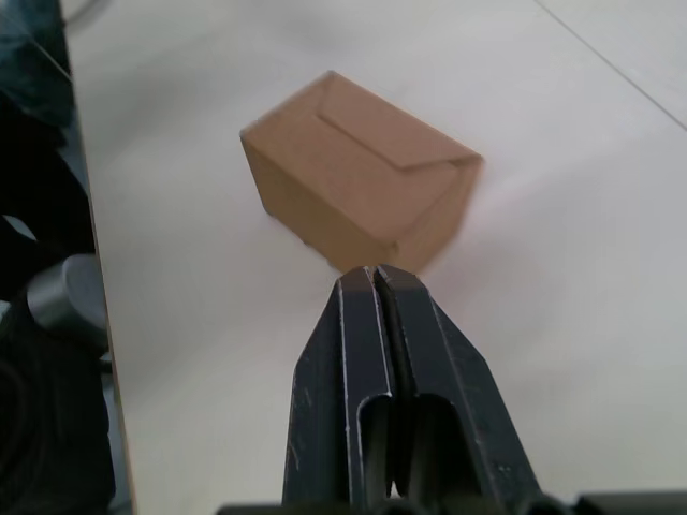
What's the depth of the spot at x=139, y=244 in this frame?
263 millimeters
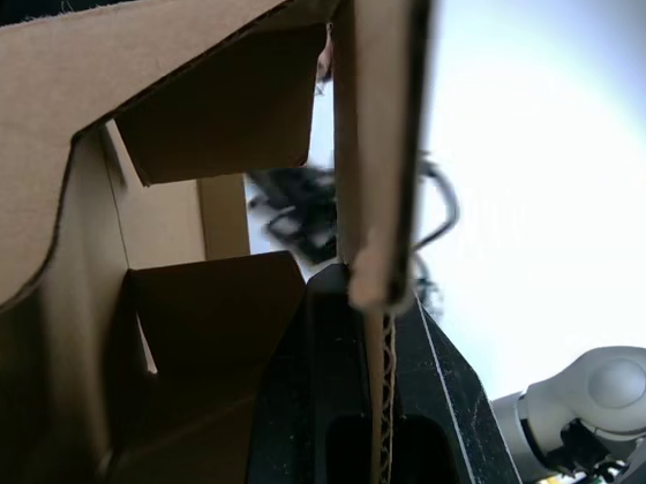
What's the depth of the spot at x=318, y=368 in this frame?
63 millimeters
